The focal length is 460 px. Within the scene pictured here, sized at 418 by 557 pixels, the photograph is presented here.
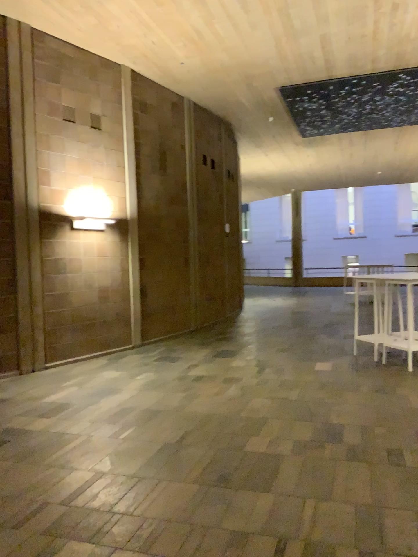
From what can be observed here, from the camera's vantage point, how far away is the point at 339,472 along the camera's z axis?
3.11m

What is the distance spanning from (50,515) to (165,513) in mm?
675

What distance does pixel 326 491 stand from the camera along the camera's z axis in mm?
2859

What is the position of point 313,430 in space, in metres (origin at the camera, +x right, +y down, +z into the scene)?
(0.87, 1.31, 3.85)

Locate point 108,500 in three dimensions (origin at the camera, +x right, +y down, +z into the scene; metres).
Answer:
(-0.61, 1.40, 2.85)

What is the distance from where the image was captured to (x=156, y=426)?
13.3 ft

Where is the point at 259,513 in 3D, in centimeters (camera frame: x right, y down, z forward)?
(29, 137, 265)

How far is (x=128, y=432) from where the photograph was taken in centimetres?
393

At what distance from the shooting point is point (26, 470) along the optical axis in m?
3.33

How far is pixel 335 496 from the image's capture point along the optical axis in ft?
9.21

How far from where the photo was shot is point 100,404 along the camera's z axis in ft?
15.5

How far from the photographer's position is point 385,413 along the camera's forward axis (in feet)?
13.8

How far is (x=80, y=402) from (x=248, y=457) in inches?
84.5

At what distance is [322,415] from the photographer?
13.8 feet
